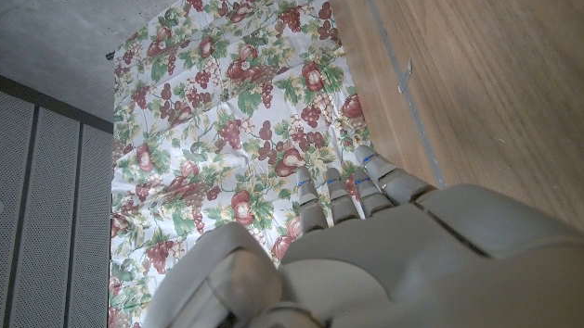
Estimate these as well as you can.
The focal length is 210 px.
Of pixel (239, 43) and pixel (421, 123), the shallower in depth is pixel (421, 123).
Comparing pixel (398, 146) and pixel (356, 58), the more distant object is pixel (356, 58).
Measured in 3D, the distance from pixel (398, 146) to pixel (421, 123) is 10.0 centimeters.
Depth comparison of pixel (121, 70) and pixel (456, 94): the farther is pixel (121, 70).
The camera sees pixel (109, 218) at a depth of 116.0 centimeters.
Straight-line distance, pixel (109, 218) to pixel (121, 70): 78.5 centimeters.
